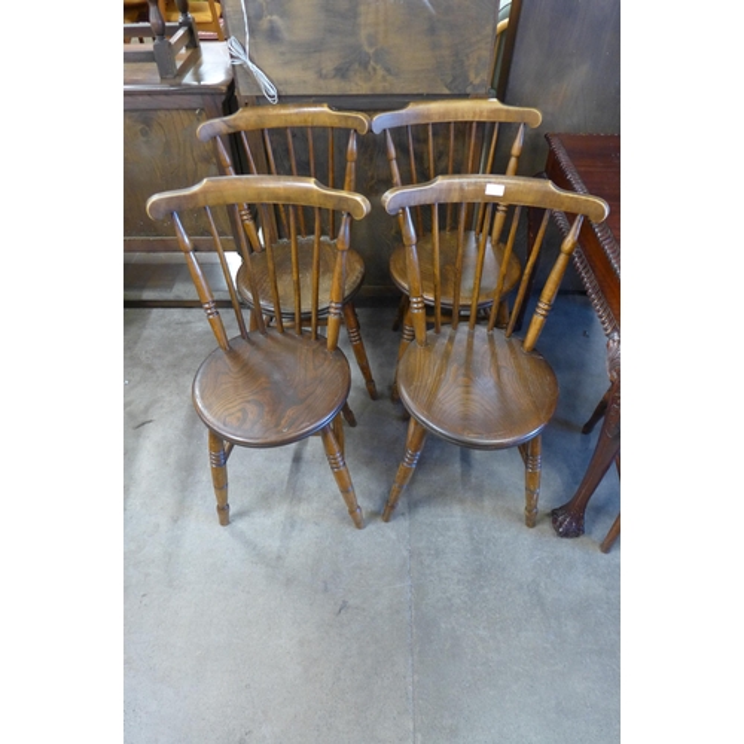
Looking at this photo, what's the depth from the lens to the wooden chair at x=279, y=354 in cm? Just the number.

143

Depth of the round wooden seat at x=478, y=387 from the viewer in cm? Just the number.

136

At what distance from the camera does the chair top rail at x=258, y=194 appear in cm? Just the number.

123

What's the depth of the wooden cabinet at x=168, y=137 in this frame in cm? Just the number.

177

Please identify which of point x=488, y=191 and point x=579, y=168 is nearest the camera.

point x=488, y=191

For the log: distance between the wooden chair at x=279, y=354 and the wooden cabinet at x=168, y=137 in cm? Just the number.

77

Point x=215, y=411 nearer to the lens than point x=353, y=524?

yes

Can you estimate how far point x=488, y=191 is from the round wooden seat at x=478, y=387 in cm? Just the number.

40

